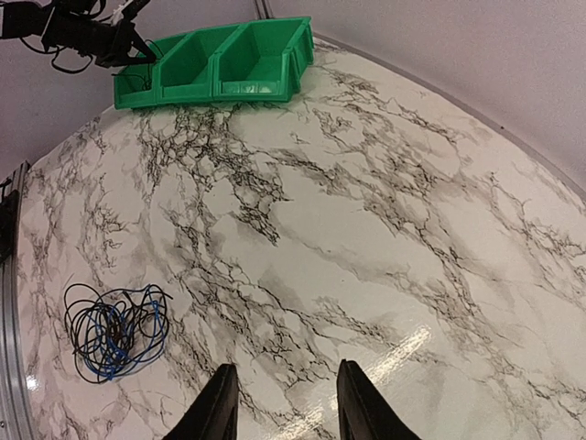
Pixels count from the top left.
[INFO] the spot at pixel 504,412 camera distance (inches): 7.2
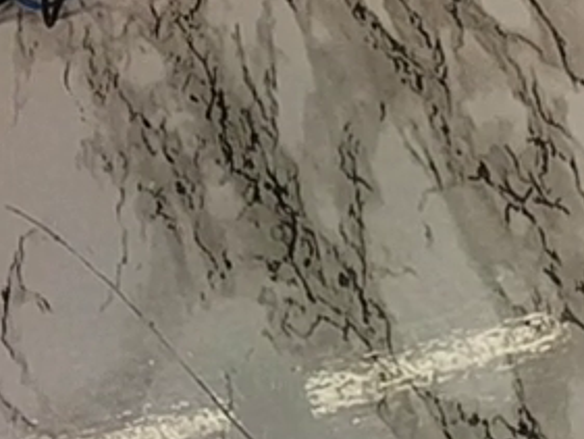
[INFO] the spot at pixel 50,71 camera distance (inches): 7.1
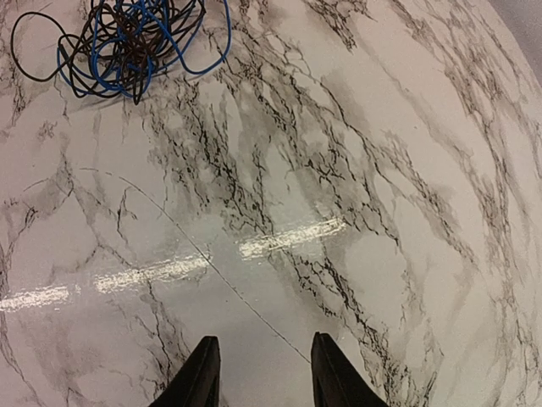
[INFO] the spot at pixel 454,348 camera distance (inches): 6.6
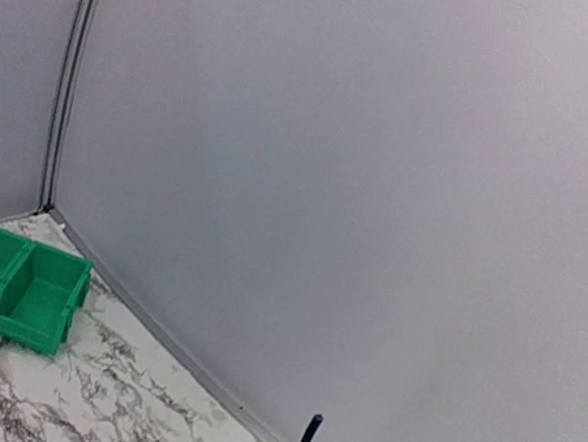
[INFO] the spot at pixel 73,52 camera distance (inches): 31.4
